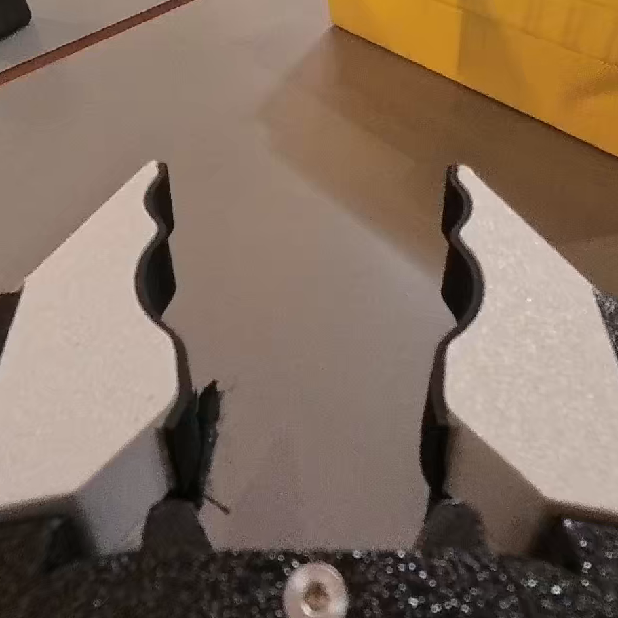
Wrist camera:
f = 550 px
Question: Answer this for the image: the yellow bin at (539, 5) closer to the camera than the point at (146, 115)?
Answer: yes

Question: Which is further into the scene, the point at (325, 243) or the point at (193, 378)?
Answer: the point at (325, 243)

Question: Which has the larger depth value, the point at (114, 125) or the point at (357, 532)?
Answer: The point at (114, 125) is farther.

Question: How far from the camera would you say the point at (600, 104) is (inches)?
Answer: Looks like 10.5 in.

